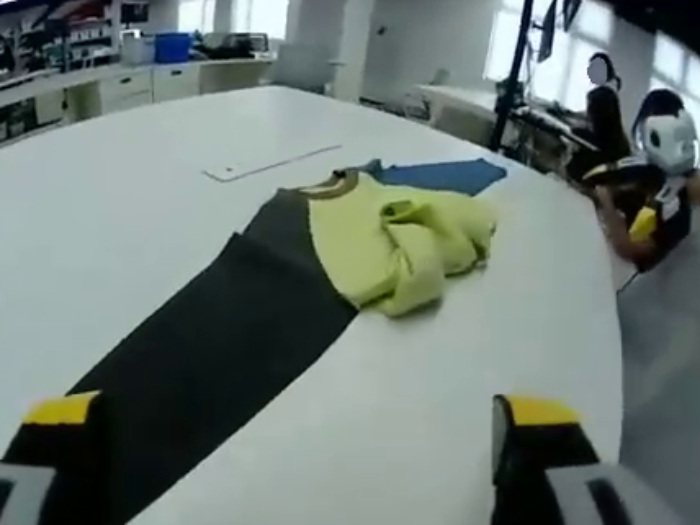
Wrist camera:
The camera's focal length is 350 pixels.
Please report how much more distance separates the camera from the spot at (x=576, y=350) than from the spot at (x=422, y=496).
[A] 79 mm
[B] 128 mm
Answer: B
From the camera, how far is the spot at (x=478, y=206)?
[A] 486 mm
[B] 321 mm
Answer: A
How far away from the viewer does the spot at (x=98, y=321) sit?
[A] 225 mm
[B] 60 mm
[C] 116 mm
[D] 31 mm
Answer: A
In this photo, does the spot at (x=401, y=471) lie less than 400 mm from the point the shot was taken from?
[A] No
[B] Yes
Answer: B
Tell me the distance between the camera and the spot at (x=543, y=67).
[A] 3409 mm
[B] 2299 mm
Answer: A
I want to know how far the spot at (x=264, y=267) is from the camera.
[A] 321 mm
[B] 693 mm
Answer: A
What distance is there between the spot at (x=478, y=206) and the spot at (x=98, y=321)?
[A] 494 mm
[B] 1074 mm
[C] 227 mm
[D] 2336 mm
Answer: A
